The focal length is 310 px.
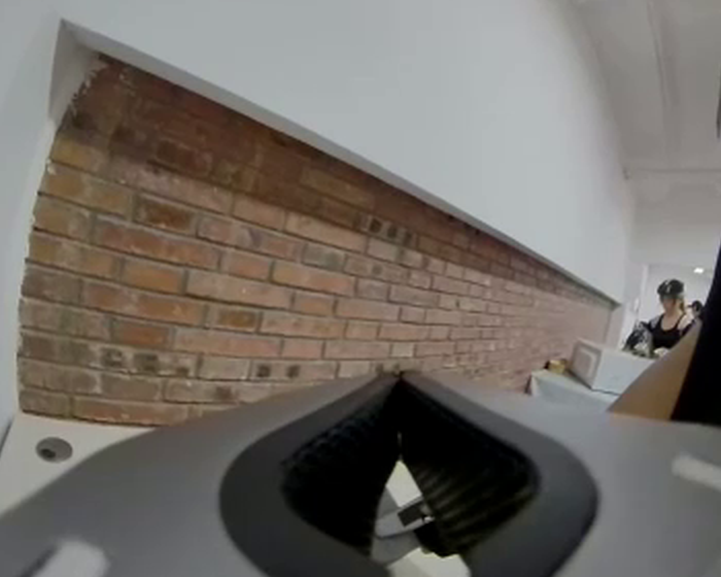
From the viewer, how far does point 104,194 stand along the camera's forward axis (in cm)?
45.6

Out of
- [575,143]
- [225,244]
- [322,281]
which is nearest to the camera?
[225,244]

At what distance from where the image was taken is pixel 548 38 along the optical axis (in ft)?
3.27

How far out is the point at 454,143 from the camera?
28.99 inches

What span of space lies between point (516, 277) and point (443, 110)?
3.285ft

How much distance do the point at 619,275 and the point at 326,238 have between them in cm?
372.7

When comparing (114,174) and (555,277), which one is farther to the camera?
(555,277)

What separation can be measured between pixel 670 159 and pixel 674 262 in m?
1.68

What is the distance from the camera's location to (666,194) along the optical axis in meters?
2.97

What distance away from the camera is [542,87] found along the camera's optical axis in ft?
3.31

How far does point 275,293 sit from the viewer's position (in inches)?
27.82

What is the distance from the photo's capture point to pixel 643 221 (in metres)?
3.34

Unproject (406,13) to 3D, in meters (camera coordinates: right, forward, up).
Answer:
(0.100, 0.543, 0.635)

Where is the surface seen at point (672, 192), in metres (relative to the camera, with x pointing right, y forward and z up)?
(4.182, 2.879, 1.089)

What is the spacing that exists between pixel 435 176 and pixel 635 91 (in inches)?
103.88

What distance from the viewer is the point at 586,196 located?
1.58 meters

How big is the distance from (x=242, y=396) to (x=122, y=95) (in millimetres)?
673

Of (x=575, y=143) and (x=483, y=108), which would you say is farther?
(x=575, y=143)

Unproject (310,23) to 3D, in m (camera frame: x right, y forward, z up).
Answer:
(-0.102, 0.436, 0.473)

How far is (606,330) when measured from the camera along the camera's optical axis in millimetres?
3606

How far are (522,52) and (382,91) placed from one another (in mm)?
795

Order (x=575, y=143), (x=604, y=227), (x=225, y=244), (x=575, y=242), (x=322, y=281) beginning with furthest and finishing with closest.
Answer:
(x=604, y=227) > (x=575, y=242) > (x=575, y=143) > (x=322, y=281) > (x=225, y=244)

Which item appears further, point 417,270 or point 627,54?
point 627,54
